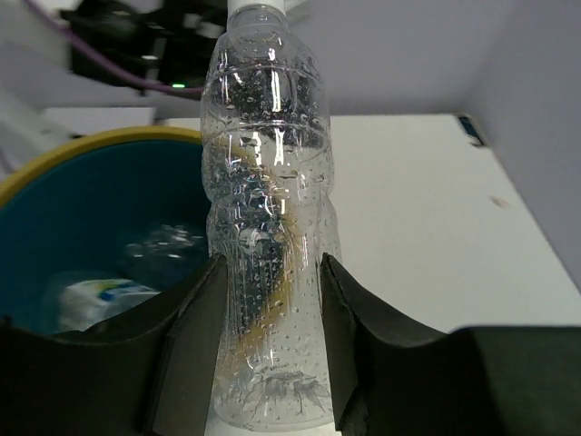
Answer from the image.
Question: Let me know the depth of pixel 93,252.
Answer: 0.365 metres.

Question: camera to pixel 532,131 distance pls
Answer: 0.666 metres.

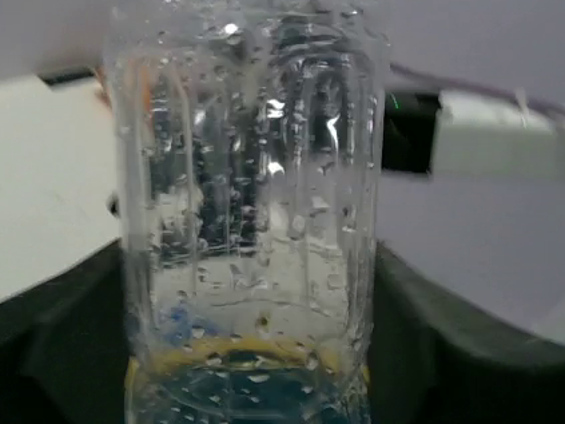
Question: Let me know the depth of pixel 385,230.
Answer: 0.853 metres.

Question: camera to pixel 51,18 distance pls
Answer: 0.771 metres.

